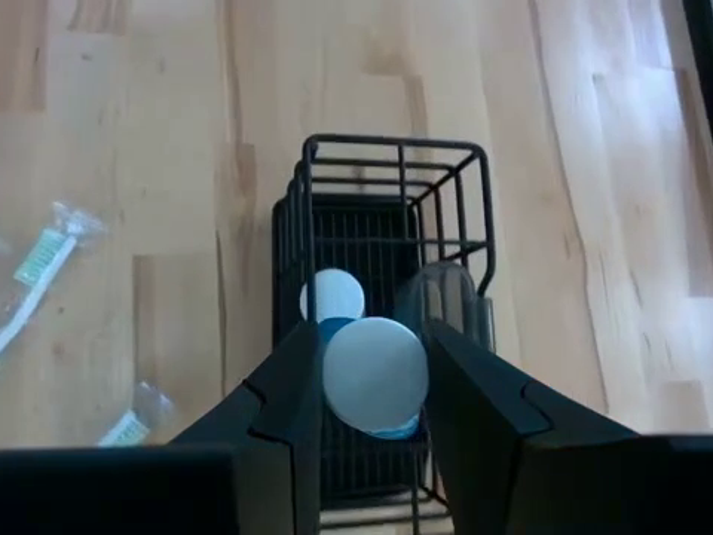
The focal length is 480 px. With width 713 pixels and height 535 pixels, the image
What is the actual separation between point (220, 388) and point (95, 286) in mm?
83

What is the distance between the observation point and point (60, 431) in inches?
8.86

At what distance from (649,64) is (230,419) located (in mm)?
420

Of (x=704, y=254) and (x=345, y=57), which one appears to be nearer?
(x=345, y=57)

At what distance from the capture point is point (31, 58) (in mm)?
250

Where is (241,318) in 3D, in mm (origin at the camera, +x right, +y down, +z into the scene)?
(-62, 27, 257)

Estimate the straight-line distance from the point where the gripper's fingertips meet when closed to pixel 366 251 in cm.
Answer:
16.7

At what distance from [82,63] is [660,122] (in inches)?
15.20

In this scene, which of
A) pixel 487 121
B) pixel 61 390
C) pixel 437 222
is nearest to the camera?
pixel 61 390

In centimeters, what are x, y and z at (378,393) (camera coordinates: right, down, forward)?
(0.4, 2.4, 9.4)

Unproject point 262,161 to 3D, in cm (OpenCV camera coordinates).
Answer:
(-5.5, -6.1, 27.5)

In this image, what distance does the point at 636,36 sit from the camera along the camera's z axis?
1.203ft

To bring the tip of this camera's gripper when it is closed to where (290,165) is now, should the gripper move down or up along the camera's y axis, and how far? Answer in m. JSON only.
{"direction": "up", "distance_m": 0.077}

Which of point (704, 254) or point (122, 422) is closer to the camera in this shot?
point (122, 422)

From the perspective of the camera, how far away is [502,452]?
6.6 cm

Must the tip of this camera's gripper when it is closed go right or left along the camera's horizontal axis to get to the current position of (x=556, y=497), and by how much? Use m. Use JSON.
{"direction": "right", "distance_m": 0.017}

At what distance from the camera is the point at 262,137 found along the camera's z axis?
0.278m

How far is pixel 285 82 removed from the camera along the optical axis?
287 millimetres

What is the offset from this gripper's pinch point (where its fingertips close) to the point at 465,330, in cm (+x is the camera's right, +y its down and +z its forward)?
(3.7, 0.7, 8.2)

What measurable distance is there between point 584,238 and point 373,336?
0.892ft

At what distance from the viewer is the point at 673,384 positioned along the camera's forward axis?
0.320 metres

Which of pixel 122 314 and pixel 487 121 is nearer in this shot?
pixel 122 314

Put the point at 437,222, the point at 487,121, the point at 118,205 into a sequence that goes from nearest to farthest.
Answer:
the point at 118,205, the point at 437,222, the point at 487,121

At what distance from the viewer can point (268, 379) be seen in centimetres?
7.5

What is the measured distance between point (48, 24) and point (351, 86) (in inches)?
6.87

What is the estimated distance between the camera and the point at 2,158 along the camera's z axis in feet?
0.780

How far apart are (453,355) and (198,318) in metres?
0.194
